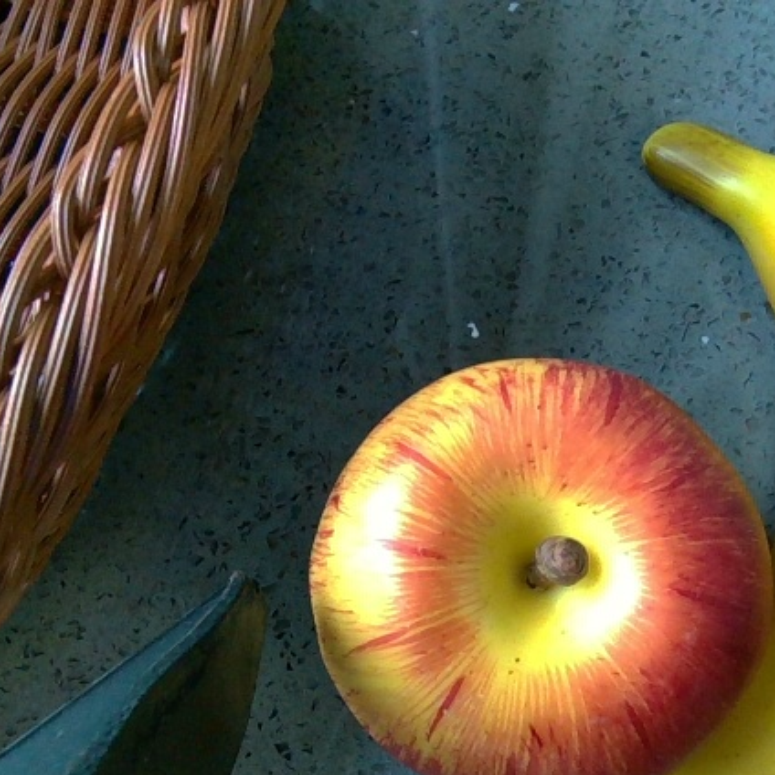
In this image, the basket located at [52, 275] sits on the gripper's left.
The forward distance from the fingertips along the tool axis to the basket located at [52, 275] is 0.02 meters.
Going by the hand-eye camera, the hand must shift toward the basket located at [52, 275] up.
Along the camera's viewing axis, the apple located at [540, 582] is 0.11 meters out.
